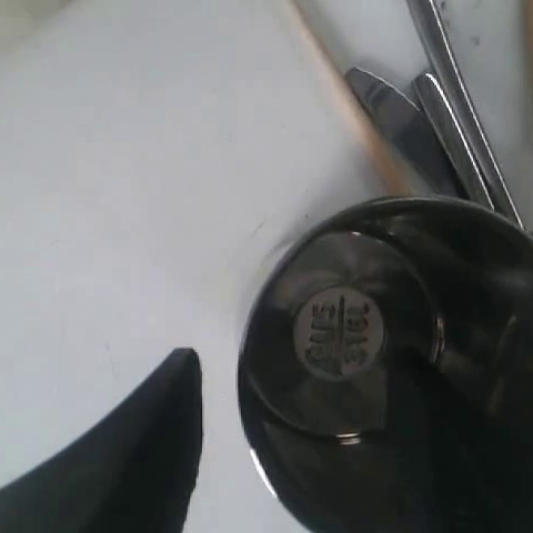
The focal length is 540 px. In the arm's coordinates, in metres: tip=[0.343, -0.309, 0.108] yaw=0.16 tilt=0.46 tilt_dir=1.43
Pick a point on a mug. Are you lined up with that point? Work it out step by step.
Mug: pixel (339, 332)
Spot straight below the gripper: (262, 348)
Gap right in the image ~ 0.028 m
Gap up in the image ~ 0.006 m
Image right, in the arm's axes = (cos(yaw), sin(yaw)) = (cos(0.16), sin(0.16)) = (0.987, 0.159)
Image up, in the arm's axes = (-sin(yaw), cos(yaw)) = (-0.159, 0.987)
Move = gap right * image right + gap up * image up = 0.028 * (0.987, 0.159) + 0.006 * (-0.159, 0.987) = (0.027, 0.010) m
New position = tip + move = (0.343, -0.309) + (0.027, 0.010) = (0.370, -0.299) m
Length of the move = sqrt(0.027**2 + 0.010**2) = 0.029 m
Lined up (within 0.02 m)? 0.029 >= 0.02, so no
